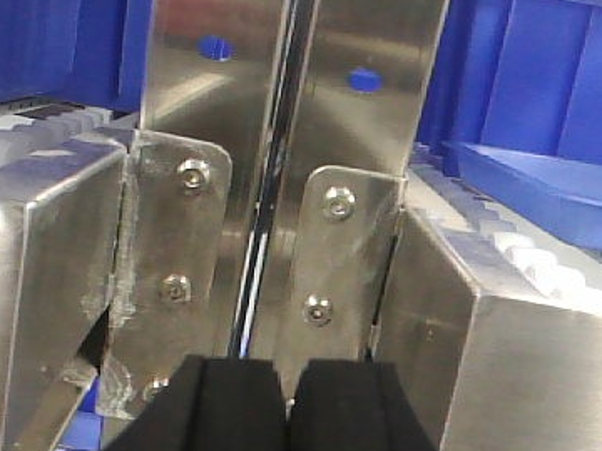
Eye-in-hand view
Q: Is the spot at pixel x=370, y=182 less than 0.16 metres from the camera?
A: no
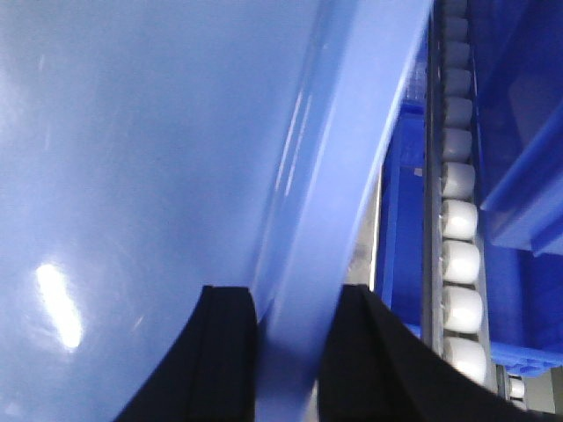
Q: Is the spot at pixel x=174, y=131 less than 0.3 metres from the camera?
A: yes
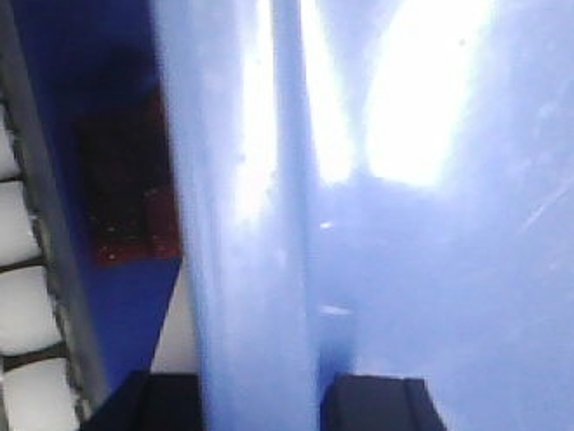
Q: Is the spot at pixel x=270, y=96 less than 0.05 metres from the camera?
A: no
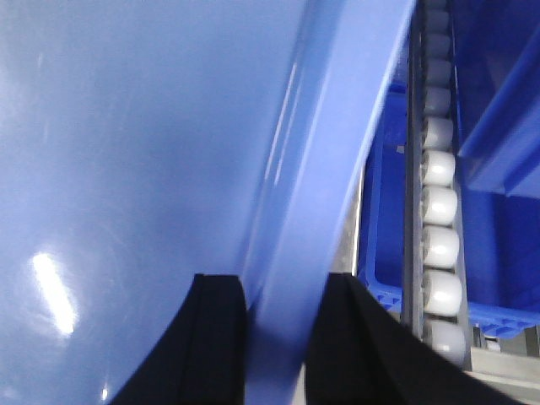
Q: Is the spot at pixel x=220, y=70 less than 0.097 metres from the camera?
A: no
